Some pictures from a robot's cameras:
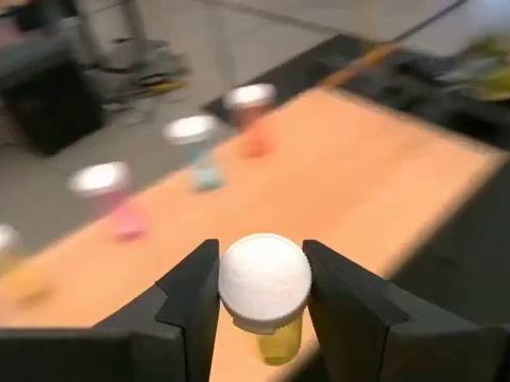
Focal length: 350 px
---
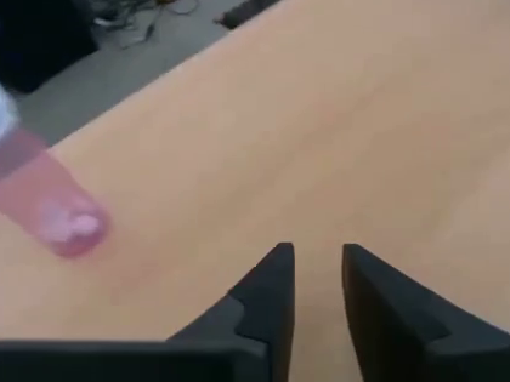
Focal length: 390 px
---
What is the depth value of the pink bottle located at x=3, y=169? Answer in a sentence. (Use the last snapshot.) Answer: The distance from the camera to the pink bottle located at x=3, y=169 is 4.5 in.
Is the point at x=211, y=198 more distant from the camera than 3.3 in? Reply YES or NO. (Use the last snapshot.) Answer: YES
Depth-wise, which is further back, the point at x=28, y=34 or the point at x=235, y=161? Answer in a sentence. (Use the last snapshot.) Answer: Seen from the camera, of the point at x=28, y=34 and the point at x=235, y=161 the further one is the point at x=28, y=34.
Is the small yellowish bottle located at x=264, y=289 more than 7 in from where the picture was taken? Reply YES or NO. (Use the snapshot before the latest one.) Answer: NO
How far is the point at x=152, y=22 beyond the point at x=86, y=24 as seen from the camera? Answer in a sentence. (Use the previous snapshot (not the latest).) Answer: With the point at x=86, y=24 set to zero depth, the point at x=152, y=22 sits at 34.9 in.
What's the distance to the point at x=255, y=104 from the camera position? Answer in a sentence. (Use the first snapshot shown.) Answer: The point at x=255, y=104 lies at roughly 11.5 in from the camera.
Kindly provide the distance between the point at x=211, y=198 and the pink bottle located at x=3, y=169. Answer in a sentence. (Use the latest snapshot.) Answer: A straight line from the point at x=211, y=198 to the pink bottle located at x=3, y=169 would be 2.6 in long.
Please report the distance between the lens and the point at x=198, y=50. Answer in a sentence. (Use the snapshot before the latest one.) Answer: The point at x=198, y=50 lies at roughly 113.5 in from the camera.
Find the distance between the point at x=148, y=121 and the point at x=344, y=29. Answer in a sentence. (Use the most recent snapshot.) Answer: The segment joining the point at x=148, y=121 and the point at x=344, y=29 has a length of 4.2 in.
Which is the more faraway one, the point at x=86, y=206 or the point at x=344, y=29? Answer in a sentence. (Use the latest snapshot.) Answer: Of the two, the point at x=86, y=206 and the point at x=344, y=29, the farther is the point at x=344, y=29.
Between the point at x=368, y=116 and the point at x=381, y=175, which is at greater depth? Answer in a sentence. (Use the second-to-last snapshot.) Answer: Of the two, the point at x=368, y=116 and the point at x=381, y=175, the farther is the point at x=368, y=116.
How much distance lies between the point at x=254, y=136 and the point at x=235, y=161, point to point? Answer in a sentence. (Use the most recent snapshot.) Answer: The 3D distance between the point at x=254, y=136 and the point at x=235, y=161 comes to 0.6 in.
